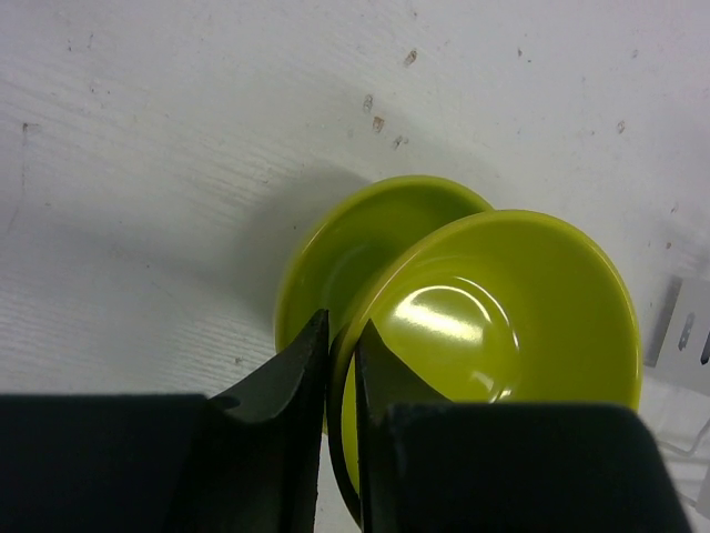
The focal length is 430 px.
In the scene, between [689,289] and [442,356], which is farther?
[689,289]

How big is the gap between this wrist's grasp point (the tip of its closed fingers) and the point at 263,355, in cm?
7.2

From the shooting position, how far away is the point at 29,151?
0.514 feet

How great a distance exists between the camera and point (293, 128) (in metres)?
0.195

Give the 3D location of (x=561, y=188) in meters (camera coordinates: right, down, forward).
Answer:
(0.126, -0.051, 0.270)

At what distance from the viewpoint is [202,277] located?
18.9 cm

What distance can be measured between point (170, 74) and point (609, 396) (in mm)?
207

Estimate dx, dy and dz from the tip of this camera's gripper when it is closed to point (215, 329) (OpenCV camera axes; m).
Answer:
(-0.058, 0.002, 0.047)

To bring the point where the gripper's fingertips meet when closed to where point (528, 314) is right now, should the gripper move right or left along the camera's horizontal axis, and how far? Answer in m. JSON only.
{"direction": "right", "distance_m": 0.076}

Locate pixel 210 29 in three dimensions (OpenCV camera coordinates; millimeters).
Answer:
(-62, -98, 175)

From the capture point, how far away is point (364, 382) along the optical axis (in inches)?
3.49

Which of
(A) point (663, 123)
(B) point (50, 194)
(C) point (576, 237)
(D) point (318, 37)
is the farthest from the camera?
(A) point (663, 123)

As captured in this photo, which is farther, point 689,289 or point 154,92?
point 689,289

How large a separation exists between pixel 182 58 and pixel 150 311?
10.5 cm

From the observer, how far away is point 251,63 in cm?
18.3

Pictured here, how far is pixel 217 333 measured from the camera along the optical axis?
0.196 m

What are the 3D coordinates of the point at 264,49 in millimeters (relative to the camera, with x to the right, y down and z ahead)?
(-42, -95, 184)

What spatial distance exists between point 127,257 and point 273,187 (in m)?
0.068

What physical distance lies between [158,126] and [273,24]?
6.6 centimetres

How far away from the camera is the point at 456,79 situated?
0.742ft

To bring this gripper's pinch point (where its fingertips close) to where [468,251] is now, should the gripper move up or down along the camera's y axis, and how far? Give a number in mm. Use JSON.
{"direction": "up", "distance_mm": 31}

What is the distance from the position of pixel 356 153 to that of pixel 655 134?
0.230 m

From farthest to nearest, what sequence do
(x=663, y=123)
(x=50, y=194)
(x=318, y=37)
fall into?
1. (x=663, y=123)
2. (x=318, y=37)
3. (x=50, y=194)

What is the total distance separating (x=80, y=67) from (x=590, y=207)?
0.942ft

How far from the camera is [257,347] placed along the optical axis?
0.205 metres

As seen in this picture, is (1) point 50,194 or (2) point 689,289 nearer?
(1) point 50,194

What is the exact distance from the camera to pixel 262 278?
0.200 meters
